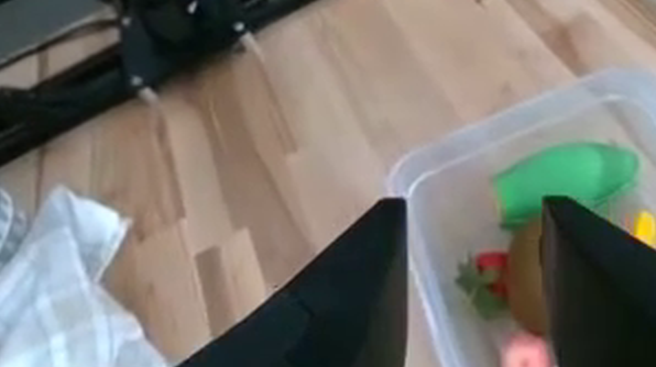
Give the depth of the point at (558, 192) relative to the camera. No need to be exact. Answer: Close to 41 cm.
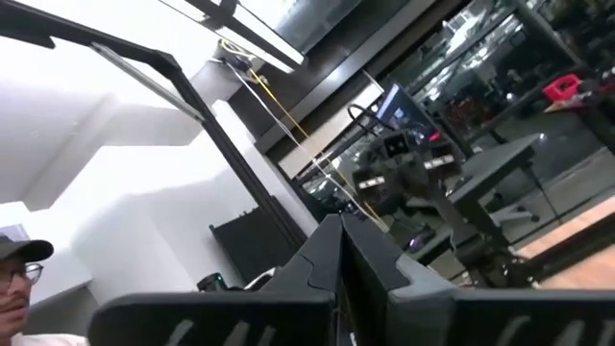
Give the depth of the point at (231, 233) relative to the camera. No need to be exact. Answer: Close to 340 cm.
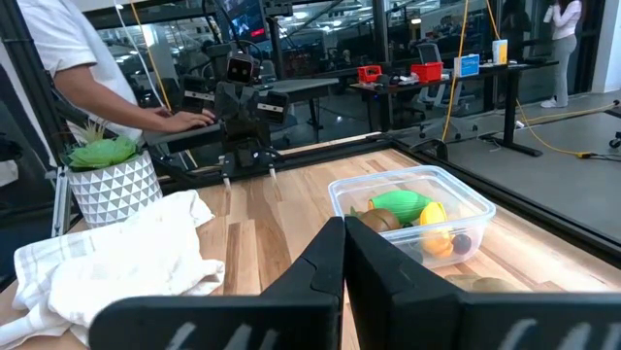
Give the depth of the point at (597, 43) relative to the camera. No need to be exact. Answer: Close to 391 cm.
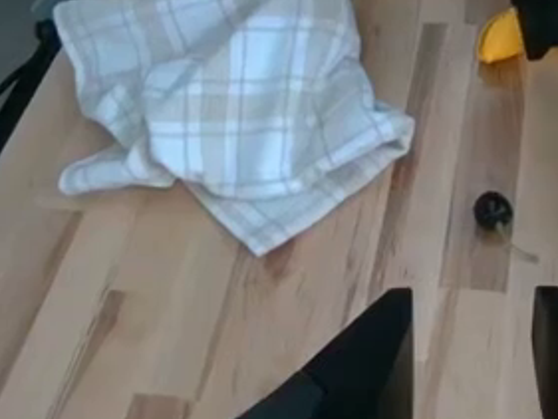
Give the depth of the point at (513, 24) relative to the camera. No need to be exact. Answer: Close to 45 cm.
